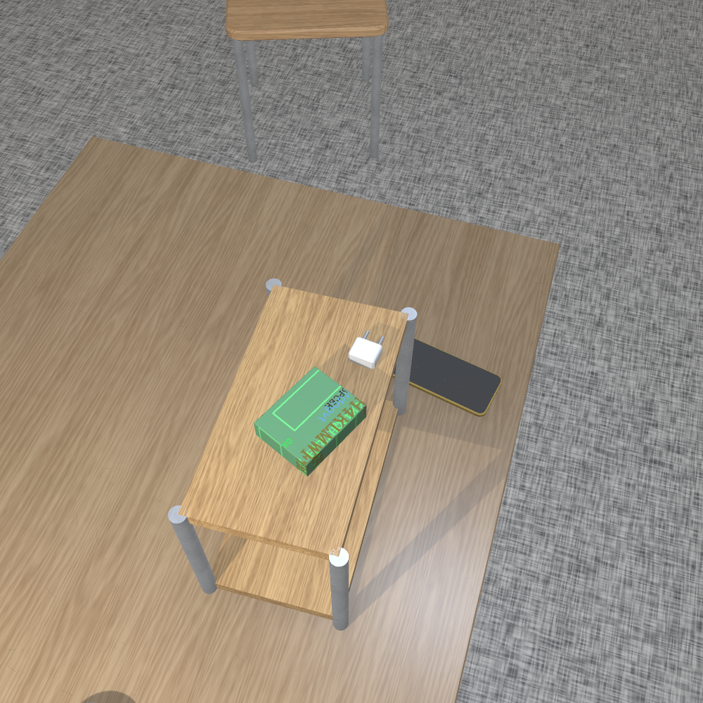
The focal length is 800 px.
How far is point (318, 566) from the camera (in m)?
1.00
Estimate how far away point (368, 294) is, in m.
1.27
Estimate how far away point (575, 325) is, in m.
2.15
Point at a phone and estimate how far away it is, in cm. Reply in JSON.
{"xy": [452, 379], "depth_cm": 116.7}
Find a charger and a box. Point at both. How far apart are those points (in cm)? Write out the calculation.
Charger: at (365, 351), depth: about 90.7 cm
Box: at (310, 420), depth: about 84.6 cm
Offset across the image: about 9.4 cm
Depth offset = 90.7 - 84.6 = 6.1 cm
Straight-line distance = sqrt(offset across the image^2 + depth offset^2) = sqrt(9.4^2 + 6.1^2) = 11.2 cm
